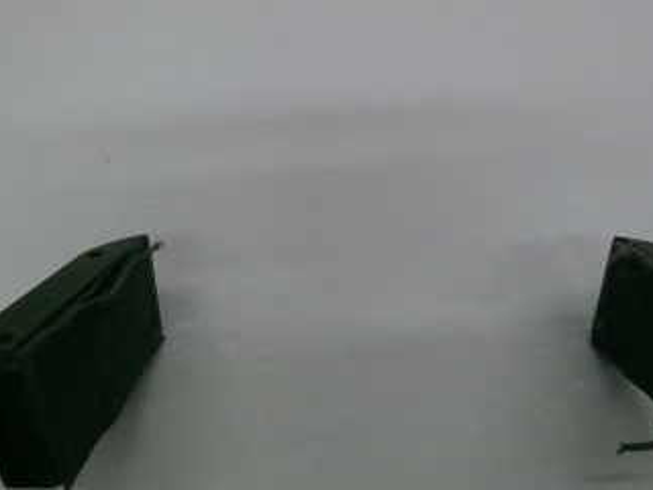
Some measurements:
what's the real distance the spot at (x=470, y=217) to the spot at (x=474, y=376)
A: 0.058 meters
B: 0.039 meters
B
In the actual world, the spot at (x=286, y=437) is how far from the spot at (x=509, y=164)?
A: 0.088 meters
B: 0.034 meters
C: 0.055 meters
D: 0.021 meters
A
From where this photo was taken, how far away is the spot at (x=407, y=337)?
A: 0.550 meters
B: 0.175 meters
C: 0.098 meters
D: 0.310 meters
C
Given the spot at (x=594, y=182) and the spot at (x=474, y=376), return the one farther from the camera.
A: the spot at (x=594, y=182)
B: the spot at (x=474, y=376)
A
Estimate how far from the lens the spot at (x=470, y=217) is.
A: 0.348 meters
B: 0.197 meters
C: 0.063 meters
D: 0.111 meters
D
Camera distance of the spot at (x=276, y=429)?
A: 0.188 meters
B: 0.092 meters
B
Range to the spot at (x=286, y=437)?
A: 0.129 meters
B: 0.181 meters
C: 0.092 meters
D: 0.065 meters
C
Give me the depth of the spot at (x=509, y=164).
A: 0.071 meters
B: 0.197 meters
C: 0.118 meters
D: 0.042 meters
C
